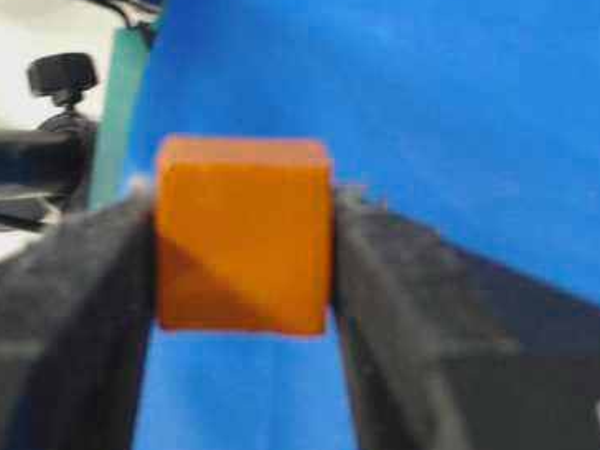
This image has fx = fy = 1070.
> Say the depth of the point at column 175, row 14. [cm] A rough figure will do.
About 36 centimetres.
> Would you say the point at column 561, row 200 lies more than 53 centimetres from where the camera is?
No.
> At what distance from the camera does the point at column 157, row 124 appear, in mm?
Roughly 365 millimetres from the viewpoint.
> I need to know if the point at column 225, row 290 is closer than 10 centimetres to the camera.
No.
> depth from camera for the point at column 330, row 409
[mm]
Estimated at 377 millimetres.
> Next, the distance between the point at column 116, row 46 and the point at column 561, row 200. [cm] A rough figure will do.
Around 16 centimetres.
